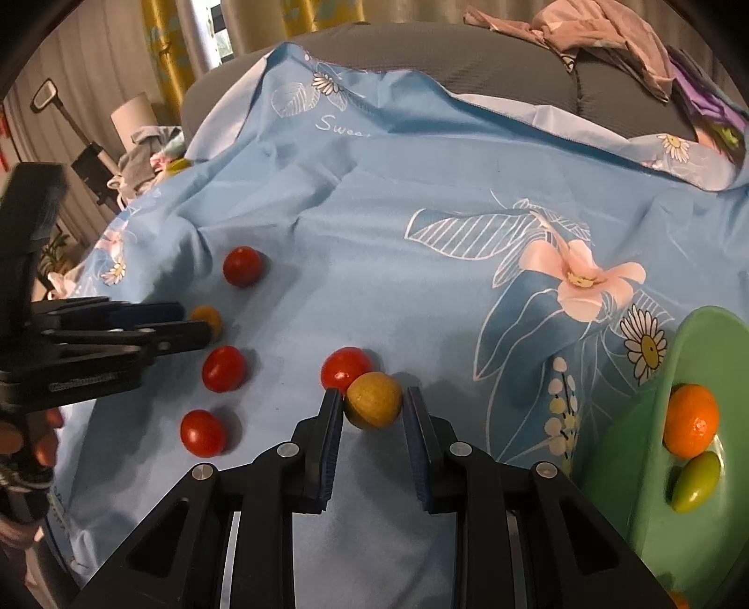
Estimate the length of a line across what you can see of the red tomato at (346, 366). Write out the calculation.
Actual span: about 2.8 cm
Edge pixels: (322, 385), (365, 352)
Span in the image = sqrt((365 - 322)^2 + (385 - 352)^2) = 54 px
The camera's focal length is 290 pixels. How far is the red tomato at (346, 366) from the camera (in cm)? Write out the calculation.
Depth = focal length * actual span / span in the image = 290 * 2.8 / 54 = 15.0 cm
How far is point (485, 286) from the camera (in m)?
0.174
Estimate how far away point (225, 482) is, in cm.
6.4
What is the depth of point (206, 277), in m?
0.224
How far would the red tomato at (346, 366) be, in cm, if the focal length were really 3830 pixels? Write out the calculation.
Depth = focal length * actual span / span in the image = 3830 * 2.8 / 54 = 198.6 cm
